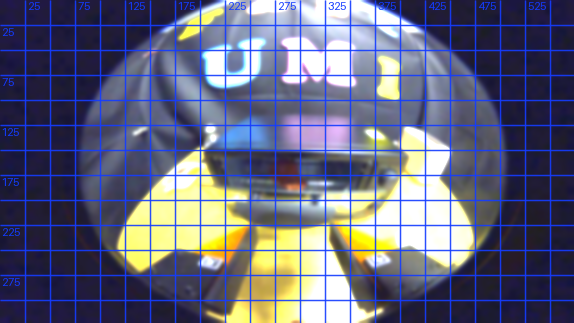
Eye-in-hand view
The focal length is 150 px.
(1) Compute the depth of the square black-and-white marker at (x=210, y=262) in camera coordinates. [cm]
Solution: Roughly 6.0 cm.
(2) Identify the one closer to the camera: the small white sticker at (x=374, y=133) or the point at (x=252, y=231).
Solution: The point at (x=252, y=231).
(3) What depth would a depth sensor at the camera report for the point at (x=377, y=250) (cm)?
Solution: Roughly 7.5 cm.
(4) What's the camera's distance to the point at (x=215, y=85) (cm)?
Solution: Roughly 53.1 cm.
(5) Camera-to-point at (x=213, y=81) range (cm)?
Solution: Roughly 51.6 cm.
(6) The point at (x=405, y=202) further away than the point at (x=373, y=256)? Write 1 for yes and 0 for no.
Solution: 1
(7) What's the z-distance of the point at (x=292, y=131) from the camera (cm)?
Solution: Roughly 24.8 cm.
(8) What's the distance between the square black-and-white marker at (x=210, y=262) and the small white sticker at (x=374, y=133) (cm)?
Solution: Roughly 31.2 cm.
